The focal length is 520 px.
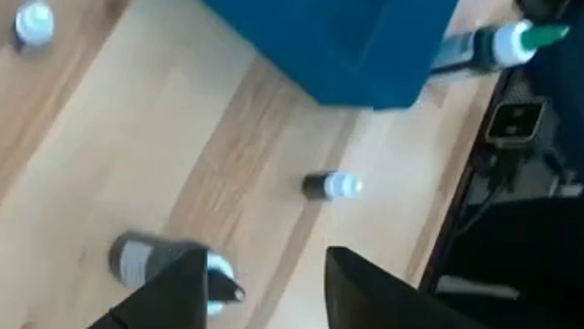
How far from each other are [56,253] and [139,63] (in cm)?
12.3

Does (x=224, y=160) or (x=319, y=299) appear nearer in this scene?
(x=224, y=160)

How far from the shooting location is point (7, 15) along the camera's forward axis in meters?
0.264

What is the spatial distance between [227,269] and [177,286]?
15.3cm

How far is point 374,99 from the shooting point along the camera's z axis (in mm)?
345

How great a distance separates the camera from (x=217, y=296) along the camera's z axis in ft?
0.718

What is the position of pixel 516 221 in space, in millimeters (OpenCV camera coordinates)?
(378, 98, 933)

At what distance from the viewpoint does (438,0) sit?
396mm

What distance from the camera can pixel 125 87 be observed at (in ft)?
0.995

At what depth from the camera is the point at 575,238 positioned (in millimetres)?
847

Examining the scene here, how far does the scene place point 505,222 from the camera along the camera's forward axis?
3.100 ft

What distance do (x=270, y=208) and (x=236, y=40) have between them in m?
0.118

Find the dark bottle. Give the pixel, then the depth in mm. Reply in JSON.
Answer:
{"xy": [144, 259], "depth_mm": 259}

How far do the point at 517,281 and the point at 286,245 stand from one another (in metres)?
0.681

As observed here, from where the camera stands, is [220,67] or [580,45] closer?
[220,67]

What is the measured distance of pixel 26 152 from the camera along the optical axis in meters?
0.268

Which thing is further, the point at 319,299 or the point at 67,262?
the point at 319,299

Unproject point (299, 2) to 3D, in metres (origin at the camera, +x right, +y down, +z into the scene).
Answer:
(0.004, -0.118, 0.385)
